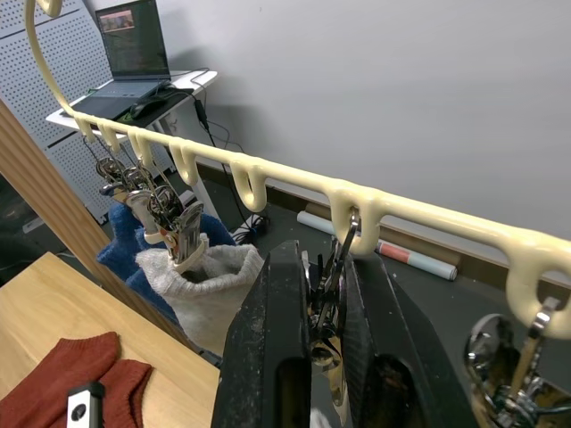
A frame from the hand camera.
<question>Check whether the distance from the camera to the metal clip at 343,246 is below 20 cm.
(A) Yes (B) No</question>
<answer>(A) Yes</answer>
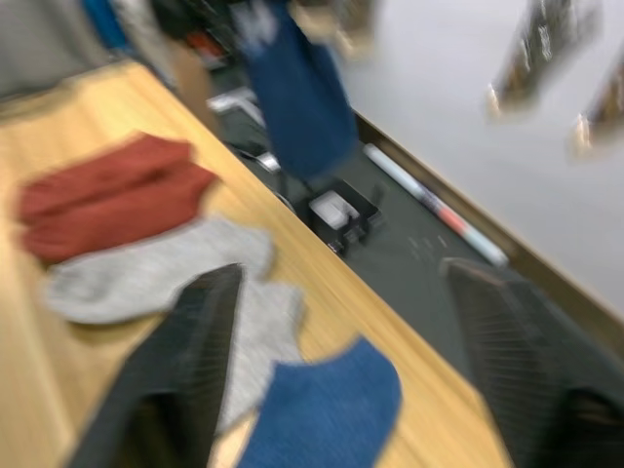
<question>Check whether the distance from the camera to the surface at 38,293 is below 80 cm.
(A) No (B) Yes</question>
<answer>(B) Yes</answer>
